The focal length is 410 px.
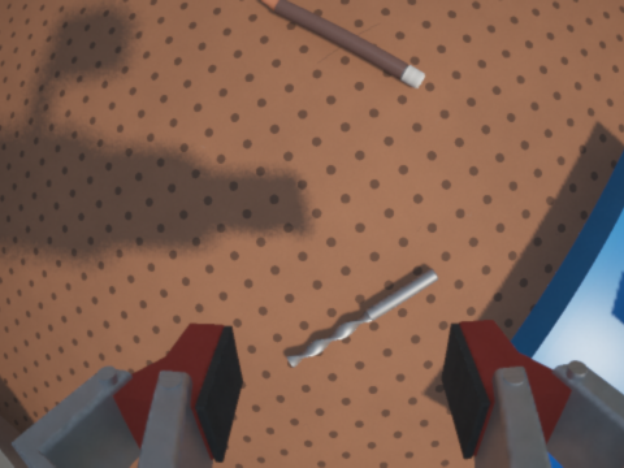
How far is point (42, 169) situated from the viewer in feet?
0.661

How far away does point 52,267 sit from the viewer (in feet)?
0.668

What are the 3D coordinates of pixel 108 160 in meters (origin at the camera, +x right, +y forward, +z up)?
(-0.107, 0.195, 0.038)

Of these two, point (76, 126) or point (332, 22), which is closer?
point (332, 22)

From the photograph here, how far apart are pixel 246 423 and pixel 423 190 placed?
144 mm

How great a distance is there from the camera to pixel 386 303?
175mm

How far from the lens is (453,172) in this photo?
6.83 inches

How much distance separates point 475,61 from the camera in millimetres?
169

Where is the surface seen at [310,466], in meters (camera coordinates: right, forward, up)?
(-0.003, 0.191, -0.121)

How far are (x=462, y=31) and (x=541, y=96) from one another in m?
0.049

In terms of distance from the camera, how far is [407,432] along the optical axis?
183 millimetres

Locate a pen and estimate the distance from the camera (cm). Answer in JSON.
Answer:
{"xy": [347, 40], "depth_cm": 16.8}

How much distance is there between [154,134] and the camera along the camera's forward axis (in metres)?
0.191

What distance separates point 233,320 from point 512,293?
0.132m

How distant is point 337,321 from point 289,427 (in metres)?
0.062

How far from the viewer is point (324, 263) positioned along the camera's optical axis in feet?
0.601
